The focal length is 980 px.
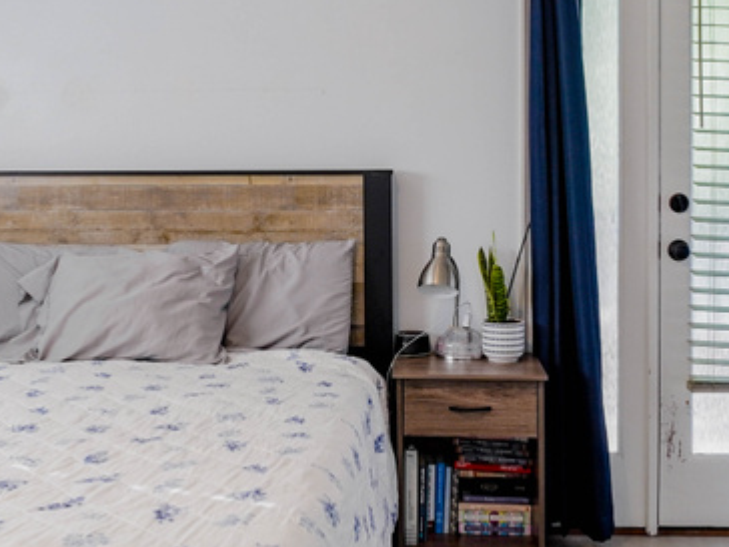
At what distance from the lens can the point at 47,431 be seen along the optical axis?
2323 mm

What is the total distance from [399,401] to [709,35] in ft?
5.33

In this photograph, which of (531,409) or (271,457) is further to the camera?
(531,409)

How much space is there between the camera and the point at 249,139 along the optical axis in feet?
11.2

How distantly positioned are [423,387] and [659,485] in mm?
1017

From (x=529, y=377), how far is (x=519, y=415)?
123 mm

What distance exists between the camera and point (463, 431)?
3054 mm

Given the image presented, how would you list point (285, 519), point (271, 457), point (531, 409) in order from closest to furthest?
point (285, 519) < point (271, 457) < point (531, 409)

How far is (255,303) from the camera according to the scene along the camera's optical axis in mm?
3234

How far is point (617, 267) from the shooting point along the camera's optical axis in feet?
11.2

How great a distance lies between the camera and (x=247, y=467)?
6.80 ft

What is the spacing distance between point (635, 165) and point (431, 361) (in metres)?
0.99

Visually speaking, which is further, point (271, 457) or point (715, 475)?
point (715, 475)

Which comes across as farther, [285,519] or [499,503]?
[499,503]

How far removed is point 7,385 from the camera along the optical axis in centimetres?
273

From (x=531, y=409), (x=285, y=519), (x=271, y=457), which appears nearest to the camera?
(x=285, y=519)

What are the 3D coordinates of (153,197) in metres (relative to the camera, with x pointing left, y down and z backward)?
(0.74, -0.27, -3.38)

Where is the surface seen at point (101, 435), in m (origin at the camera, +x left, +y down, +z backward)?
(0.61, 0.37, -2.29)

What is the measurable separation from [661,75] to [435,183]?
0.85m

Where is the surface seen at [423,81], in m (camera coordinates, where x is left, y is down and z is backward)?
(-0.20, -0.68, -3.38)

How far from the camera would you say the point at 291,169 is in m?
3.41

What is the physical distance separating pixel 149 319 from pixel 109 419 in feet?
2.07

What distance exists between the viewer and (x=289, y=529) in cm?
174
